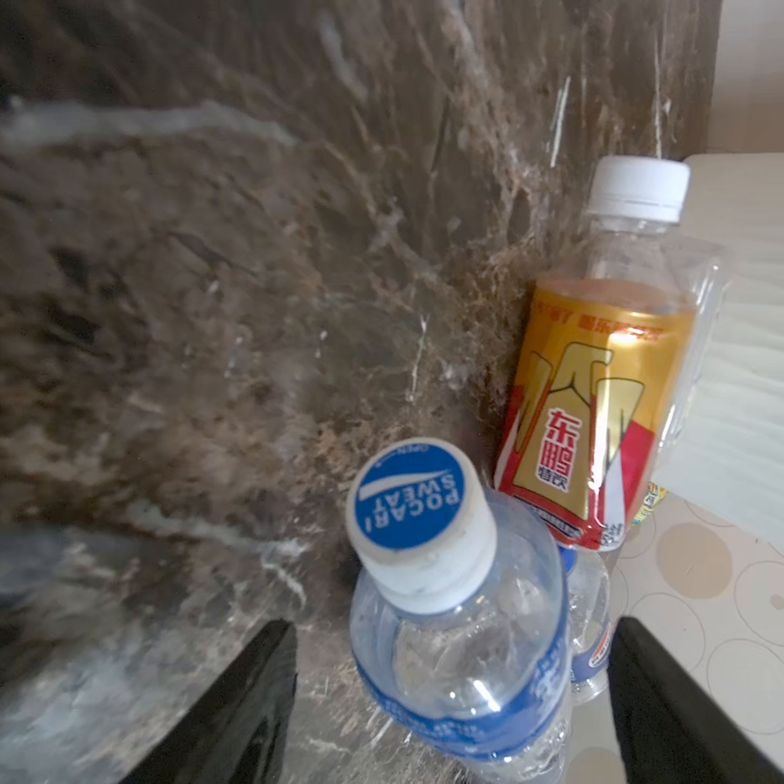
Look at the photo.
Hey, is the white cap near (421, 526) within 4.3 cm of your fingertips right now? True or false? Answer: true
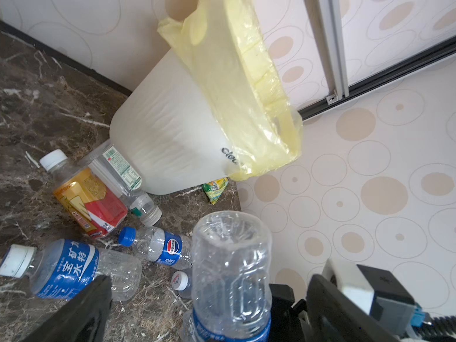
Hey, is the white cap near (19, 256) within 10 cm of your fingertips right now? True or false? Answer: false
